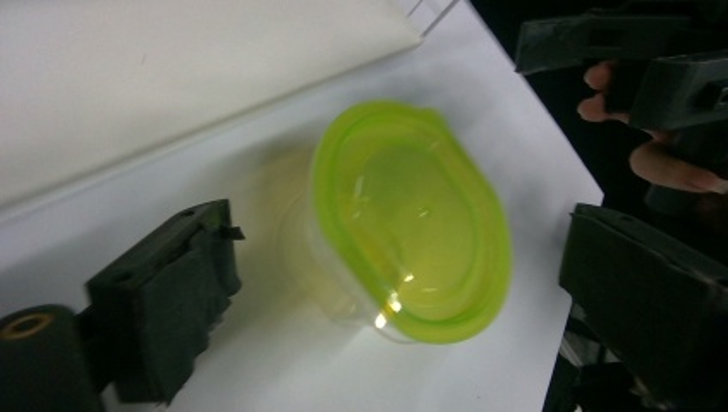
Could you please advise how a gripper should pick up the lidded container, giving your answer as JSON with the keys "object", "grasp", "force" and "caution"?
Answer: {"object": "clear container with a lime-green lid", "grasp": "close the jaws on opposite sides of the container body, below the lid rim", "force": "gentle", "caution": "keep it level and avoid pulling on the lid, which might come off"}
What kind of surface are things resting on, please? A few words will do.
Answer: A smooth white tabletop
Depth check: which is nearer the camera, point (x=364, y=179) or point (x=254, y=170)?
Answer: Looks like point (x=364, y=179).
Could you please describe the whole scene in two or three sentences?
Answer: A clear container with a lime-green lid sits on a white surface, with a large off-white object behind it at the upper left. Dark gripper jaws are visible at the left and right edges of the view. At the upper right, part of a hand can be seen holding another dark device against a dark background.
